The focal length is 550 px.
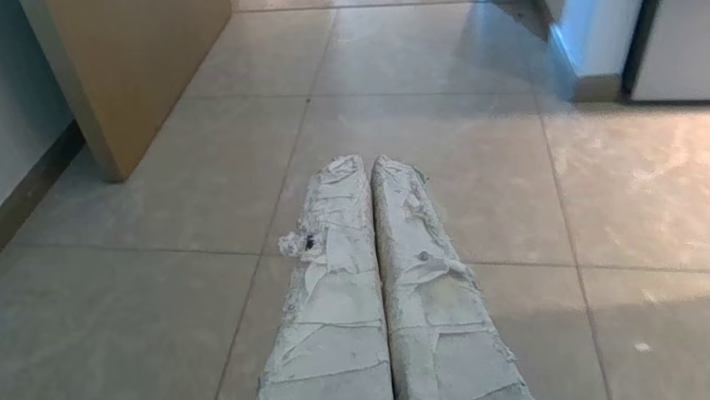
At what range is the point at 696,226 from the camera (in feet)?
3.609

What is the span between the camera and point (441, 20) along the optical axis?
1880 mm

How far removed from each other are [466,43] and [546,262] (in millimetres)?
908

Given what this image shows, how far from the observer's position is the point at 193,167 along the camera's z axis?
134.7 cm

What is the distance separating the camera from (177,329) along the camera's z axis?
0.982 metres

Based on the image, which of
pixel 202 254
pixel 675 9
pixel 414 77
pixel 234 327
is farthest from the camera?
pixel 414 77

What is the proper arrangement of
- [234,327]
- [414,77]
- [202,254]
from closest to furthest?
[234,327], [202,254], [414,77]

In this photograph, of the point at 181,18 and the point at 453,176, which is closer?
the point at 453,176

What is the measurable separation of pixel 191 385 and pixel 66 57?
2.325 ft

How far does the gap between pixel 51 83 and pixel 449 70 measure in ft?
3.519

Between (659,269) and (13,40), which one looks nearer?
(659,269)

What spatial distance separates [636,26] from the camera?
1319 millimetres

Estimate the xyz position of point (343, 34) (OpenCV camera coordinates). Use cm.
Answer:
(-4.4, -54.8, 184.8)

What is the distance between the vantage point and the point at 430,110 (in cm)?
146.7

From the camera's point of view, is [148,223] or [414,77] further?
[414,77]

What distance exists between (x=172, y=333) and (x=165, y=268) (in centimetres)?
16.9

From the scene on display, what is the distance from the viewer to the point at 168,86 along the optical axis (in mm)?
1537

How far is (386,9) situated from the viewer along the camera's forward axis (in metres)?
1.978

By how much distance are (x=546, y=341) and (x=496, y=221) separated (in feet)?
0.946

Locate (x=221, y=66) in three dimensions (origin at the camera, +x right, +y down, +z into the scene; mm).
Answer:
(-430, -425, 1743)

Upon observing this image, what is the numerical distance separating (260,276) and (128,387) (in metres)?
0.307

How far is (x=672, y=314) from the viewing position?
95.1 centimetres

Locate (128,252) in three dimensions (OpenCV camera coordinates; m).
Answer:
(-0.482, 0.111, 1.140)
